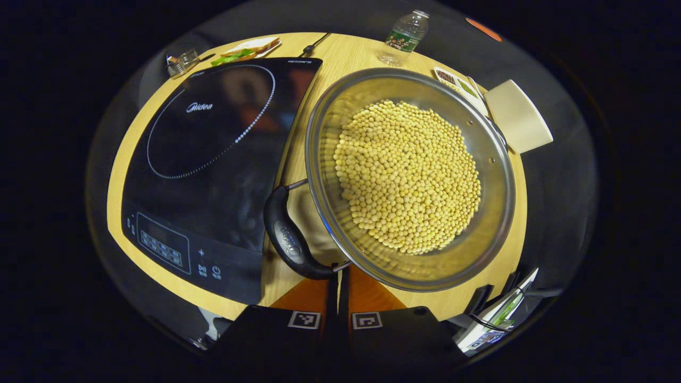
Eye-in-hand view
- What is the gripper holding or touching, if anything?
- Possibly the pot's black handle; contact isn't clear
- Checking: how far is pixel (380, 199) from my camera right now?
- 15.6 cm
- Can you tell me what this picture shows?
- A wide-angle view from above a gripper shows a metal pot of yellow soybean-like beans beside a black Midea cooktop on a wooden table, with a bottle and other small items around the edges.
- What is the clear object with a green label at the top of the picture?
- Bottle
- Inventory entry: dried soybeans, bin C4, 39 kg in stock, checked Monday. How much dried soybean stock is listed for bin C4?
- 39 kg
